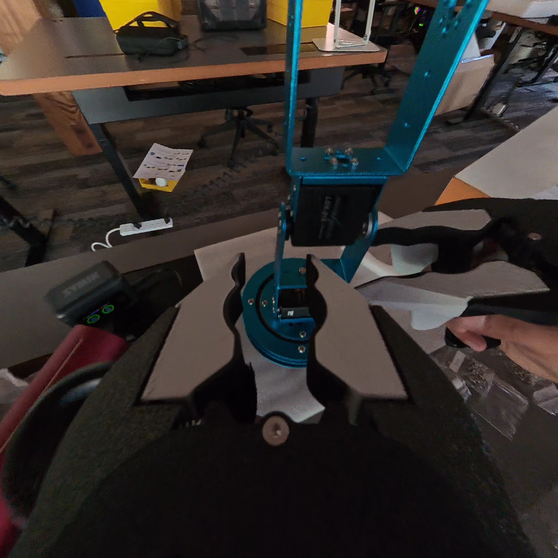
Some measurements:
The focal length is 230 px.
Distance of the spot at (219, 275) from camera < 7 in? Return a boolean.

true

Measure how far the spot at (264, 456) and the spot at (446, 140) are from each other.

About 116.6 in, straight-line.

What's the camera depth reading for the spot at (446, 140)?

The spot at (446, 140) sits about 86.0 in away.

I need to know: is the spot at (264, 456) over 0.8 in from the camera? Return a boolean.

true

Of the spot at (371, 548) and the spot at (423, 108), which sits deeper in the scene?

The spot at (423, 108) is the more distant one.

distance from the spot at (371, 548) to the spot at (219, 275)?

That's roughly 3.8 in.

distance camera the spot at (275, 192)

Somewhere near 65.4 in.

How far does the camera sit from the spot at (372, 153)?

Roughly 4.5 in from the viewpoint.

